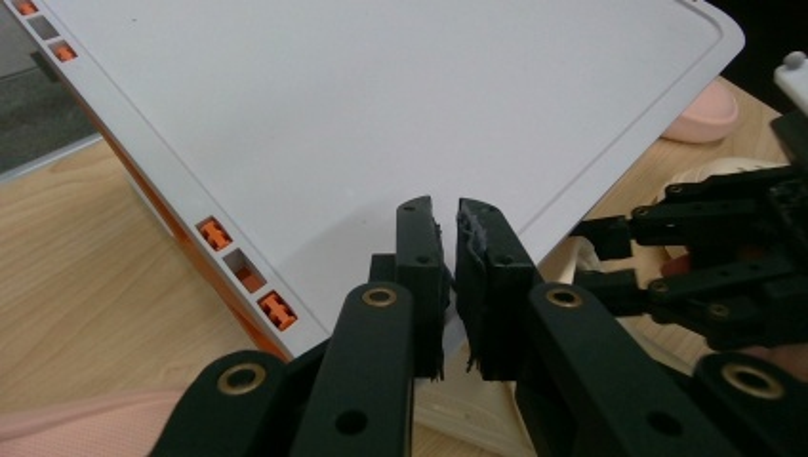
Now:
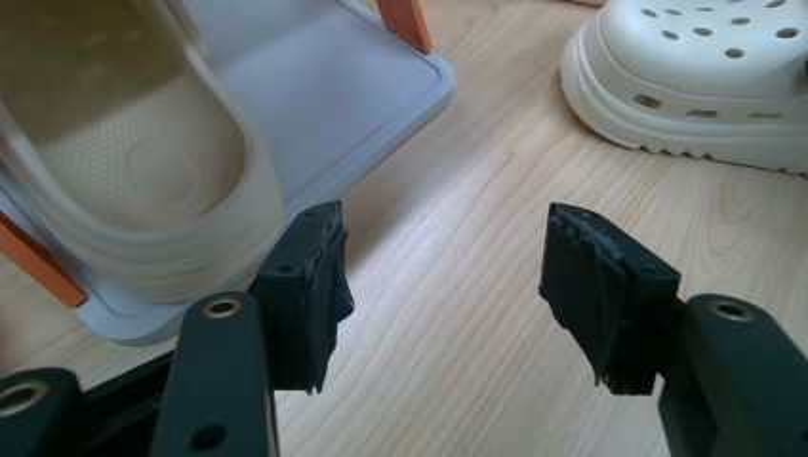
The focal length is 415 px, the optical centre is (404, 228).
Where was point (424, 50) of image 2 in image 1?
hidden
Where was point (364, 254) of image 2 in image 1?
hidden
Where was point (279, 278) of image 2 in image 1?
on the gripper
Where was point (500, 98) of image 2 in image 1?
hidden
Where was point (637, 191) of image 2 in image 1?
hidden
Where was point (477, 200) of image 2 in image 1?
hidden
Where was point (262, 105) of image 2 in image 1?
hidden
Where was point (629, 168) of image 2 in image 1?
hidden
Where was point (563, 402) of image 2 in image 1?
out of view
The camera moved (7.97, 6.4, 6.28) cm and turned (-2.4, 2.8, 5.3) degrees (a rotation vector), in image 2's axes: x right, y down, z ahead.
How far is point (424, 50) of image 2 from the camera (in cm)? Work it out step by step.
Match in image 1: hidden, so can't triangulate
Depth ≈ 27.1 cm
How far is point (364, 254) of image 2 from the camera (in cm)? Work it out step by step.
Match in image 1: hidden, so can't triangulate
Depth ≈ 21.3 cm
